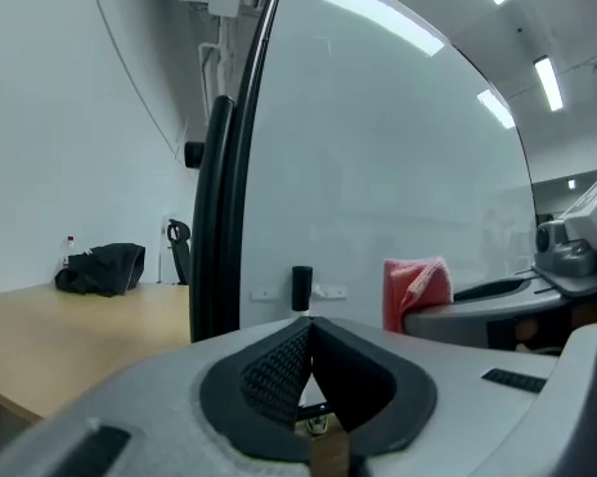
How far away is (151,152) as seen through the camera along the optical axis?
154.4 centimetres

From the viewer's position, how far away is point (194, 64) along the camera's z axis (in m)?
1.62

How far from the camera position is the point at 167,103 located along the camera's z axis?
1.57 meters

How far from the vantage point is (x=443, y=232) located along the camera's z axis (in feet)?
0.84

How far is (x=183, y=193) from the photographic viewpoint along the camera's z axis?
2.54 metres

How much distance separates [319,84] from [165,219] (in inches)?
98.45

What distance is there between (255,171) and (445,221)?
288 millimetres

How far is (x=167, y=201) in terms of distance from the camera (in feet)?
6.90

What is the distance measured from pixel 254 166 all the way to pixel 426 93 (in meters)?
0.37

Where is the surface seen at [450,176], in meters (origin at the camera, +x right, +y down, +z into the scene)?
(0.263, -0.104, 0.271)

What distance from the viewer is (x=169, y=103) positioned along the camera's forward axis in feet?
5.24

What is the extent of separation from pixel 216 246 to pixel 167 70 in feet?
7.83

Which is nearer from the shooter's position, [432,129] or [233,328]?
[233,328]

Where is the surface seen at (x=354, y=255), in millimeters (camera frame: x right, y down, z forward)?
(60, 18, 203)

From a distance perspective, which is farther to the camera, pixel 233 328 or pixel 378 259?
pixel 378 259

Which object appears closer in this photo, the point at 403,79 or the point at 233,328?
the point at 233,328

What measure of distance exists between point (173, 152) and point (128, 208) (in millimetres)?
1034

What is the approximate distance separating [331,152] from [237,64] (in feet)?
8.55

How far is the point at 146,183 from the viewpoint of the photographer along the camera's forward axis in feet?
5.16

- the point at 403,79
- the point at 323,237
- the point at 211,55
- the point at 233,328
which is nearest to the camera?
the point at 233,328

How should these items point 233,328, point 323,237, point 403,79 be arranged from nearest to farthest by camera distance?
point 233,328, point 323,237, point 403,79

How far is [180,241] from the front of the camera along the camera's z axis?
1144mm

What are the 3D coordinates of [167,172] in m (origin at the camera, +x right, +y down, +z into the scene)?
(-1.543, -0.746, 1.984)
